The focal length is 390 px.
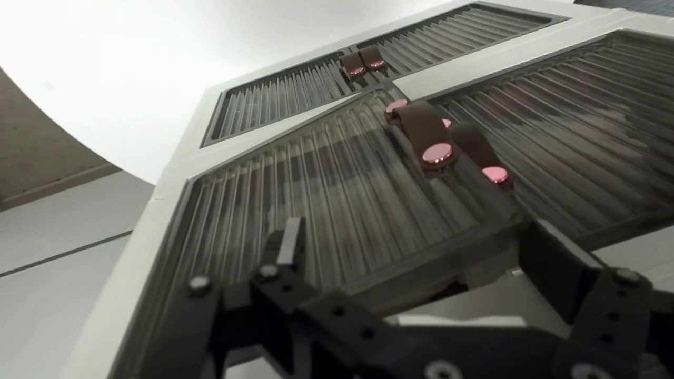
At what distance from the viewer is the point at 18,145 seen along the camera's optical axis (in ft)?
4.698

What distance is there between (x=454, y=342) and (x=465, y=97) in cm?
28.0

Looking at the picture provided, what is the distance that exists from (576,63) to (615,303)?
0.971ft

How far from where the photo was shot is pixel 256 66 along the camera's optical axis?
0.613 metres

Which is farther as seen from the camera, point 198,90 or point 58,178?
point 58,178

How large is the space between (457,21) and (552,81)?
25.3 centimetres

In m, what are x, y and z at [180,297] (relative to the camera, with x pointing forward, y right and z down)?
(0.102, -0.041, 0.028)

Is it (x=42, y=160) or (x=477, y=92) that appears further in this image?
(x=42, y=160)

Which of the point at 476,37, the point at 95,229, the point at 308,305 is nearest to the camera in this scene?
the point at 308,305

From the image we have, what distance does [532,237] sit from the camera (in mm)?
151

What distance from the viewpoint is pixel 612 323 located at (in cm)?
8.9

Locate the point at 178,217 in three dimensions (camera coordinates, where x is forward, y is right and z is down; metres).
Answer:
(0.290, -0.119, 0.020)

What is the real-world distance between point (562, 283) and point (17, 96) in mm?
1737

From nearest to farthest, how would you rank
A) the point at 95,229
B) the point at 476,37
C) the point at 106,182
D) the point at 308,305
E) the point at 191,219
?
the point at 308,305, the point at 191,219, the point at 476,37, the point at 95,229, the point at 106,182

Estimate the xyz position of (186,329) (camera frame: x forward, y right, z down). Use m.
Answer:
(0.091, -0.035, 0.033)

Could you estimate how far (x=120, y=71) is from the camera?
1.935ft

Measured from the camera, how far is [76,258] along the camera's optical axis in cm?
95.0

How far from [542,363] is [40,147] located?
5.883 ft

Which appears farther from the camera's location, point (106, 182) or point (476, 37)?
point (106, 182)

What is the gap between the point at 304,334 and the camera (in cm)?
9.4

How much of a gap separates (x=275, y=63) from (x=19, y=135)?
1.332 metres

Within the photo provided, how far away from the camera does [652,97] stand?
0.861 feet

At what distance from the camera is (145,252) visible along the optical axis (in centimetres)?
25.8
